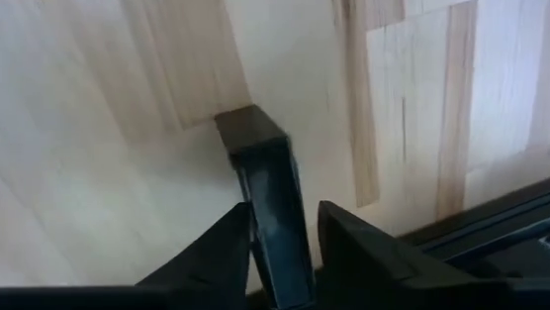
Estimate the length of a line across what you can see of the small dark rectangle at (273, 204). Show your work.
Physical span ≈ 7.0 cm
Endpoints: (245, 107), (302, 305)
Span in pixels = √((302 − 245)² + (305 − 107)²) = 206 px
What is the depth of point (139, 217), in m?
0.114
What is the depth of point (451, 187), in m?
0.141
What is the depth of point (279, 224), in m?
0.098
